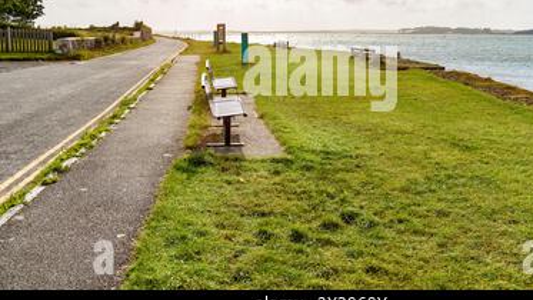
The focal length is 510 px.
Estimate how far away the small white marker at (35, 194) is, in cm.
658.6
